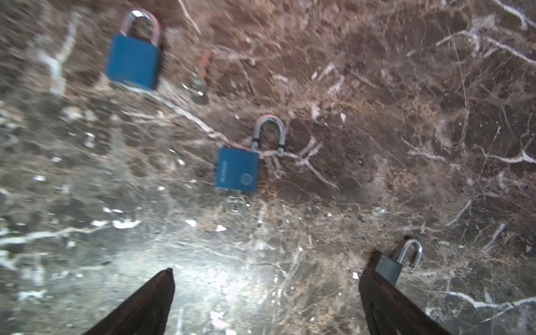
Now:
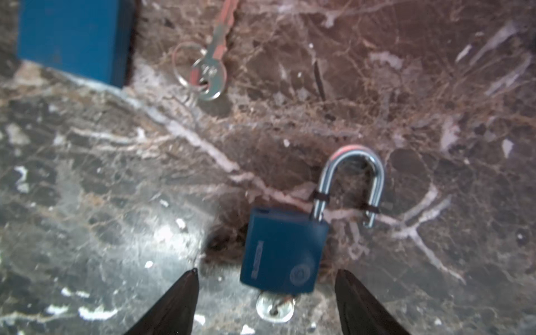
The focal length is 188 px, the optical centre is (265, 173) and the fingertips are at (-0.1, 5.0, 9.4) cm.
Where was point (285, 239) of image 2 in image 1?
[237, 159]
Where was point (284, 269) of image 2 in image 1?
[238, 176]
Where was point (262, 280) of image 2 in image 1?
[226, 182]
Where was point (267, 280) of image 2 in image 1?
[229, 182]
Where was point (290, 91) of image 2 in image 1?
[237, 92]
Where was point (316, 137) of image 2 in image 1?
[251, 114]
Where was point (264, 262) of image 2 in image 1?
[227, 172]
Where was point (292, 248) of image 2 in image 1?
[241, 164]
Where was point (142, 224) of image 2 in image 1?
[158, 163]
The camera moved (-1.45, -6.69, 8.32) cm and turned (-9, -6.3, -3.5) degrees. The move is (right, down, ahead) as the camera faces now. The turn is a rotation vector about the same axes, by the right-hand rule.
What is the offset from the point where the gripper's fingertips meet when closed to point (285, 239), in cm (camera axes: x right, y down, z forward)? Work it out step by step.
Same point in image 1: (237, 159)
Lens distortion: small
Corrected for the turn = (237, 159) rotated by (9, 6.3, 3.5) degrees = (259, 128)
Disparity in y = 128 − 239 = -111 px
Pixels from centre = 128 − 173 = -45 px
Depth = (focal length × move down − pixels from centre × move ahead) / disparity = (188 × (-6.69) − (-45) × 8.32) / (-111) = (-1257.72 − (-374.4)) / (-111) = -883.32 / (-111) = 8.0 cm
Right of the camera ≈ 0.8 cm
Down from the camera ≈ 2.6 cm
Offset = (right, down, depth) − fingertips = (0.8, 2.6, 8.0) − (-0.1, 5.0, 9.4) = (0.9, -2.4, -1.4) cm
If I closed now, would that point be between the fingertips? no
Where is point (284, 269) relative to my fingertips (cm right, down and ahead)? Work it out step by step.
Same point in image 1: (238, 176)
Lens distortion: small
Corrected for the turn = (238, 176) rotated by (9, 6.3, 3.5) degrees = (259, 145)
Disparity in y = 145 − 269 = -124 px
Pixels from centre = 145 − 173 = -28 px
Depth = (focal length × move down − pixels from centre × move ahead) / disparity = (188 × (-6.69) − (-28) × 8.32) / (-124) = (-1257.72 − (-232.96)) / (-124) = -1024.76 / (-124) = 8.3 cm
Right of the camera ≈ 0.8 cm
Down from the camera ≈ 4.0 cm
Offset = (right, down, depth) − fingertips = (0.8, 4.0, 8.3) − (-0.1, 5.0, 9.4) = (0.9, -1.0, -1.1) cm
If I closed now, would that point be between the fingertips? maybe
